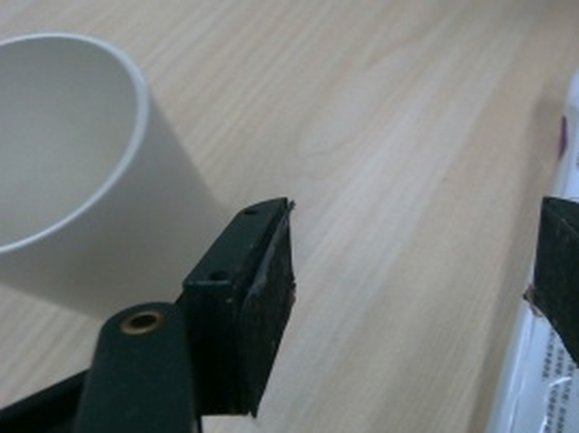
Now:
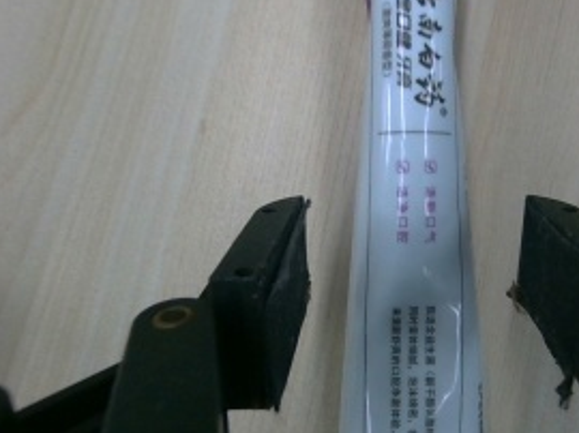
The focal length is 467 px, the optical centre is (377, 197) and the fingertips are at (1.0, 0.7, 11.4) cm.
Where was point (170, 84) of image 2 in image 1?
[430, 153]
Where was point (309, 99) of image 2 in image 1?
[512, 181]
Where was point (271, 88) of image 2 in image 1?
[490, 169]
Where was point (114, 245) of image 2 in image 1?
[374, 229]
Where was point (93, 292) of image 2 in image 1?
[354, 251]
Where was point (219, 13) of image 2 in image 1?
[467, 124]
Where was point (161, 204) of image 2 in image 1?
[409, 214]
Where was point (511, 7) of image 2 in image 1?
out of view
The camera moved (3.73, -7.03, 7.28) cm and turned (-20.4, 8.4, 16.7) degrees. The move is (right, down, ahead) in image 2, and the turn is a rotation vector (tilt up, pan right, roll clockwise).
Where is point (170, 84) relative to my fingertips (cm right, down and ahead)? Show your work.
Same point in image 1: (430, 153)
Lens distortion: small
Without the rotation = (430, 153) rotated by (20.4, -8.4, -16.7) degrees = (321, -31)
Shift in x = 321 − 170 = 151 px
Pixels from centre = 321 − 377 = -56 px
Depth = (focal length × move right − pixels from centre × move ahead) / shift = (467 × 3.73 − (-56) × 7.28) / 151 = (1741.91 − (-407.68)) / 151 = 2149.59 / 151 = 14.2 cm
Right of the camera = (x − centre x) × depth / focal length = (170 − 377) × 14.2 / 467 = -6.3 cm
Down from the camera = (y − centre y) × depth / focal length = (84 − 197) × 14.2 / 467 = -3.4 cm
From the fingertips = (right, down, depth) − fingertips = (-6.3, -3.4, 14.2) − (1.0, 0.7, 11.4) = (-7.3, -4.1, 2.8) cm
If I closed now, would that point be between the fingertips? no
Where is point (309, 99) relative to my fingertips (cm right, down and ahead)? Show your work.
Same point in image 1: (512, 181)
Lens distortion: small
Without the rotation = (512, 181) rotated by (20.4, -8.4, -16.7) degrees = (413, -22)
Shift in y = -22 − 99 = -121 px
Pixels from centre = -22 − 197 = -219 px
Depth = (focal length × move down − pixels from centre × move ahead) / shift = (467 × (-7.03) − (-219) × 7.28) / (-121) = (-3283.01 − (-1594.32)) / (-121) = -1688.69 / (-121) = 14.0 cm
Right of the camera = (x − centre x) × depth / focal length = (309 − 377) × 14.0 / 467 = -2.0 cm
Down from the camera = (y − centre y) × depth / focal length = (99 − 197) × 14.0 / 467 = -2.9 cm
From the fingertips = (right, down, depth) − fingertips = (-2.0, -2.9, 14.0) − (1.0, 0.7, 11.4) = (-3.0, -3.6, 2.6) cm
If I closed now, would that point be between the fingertips? no
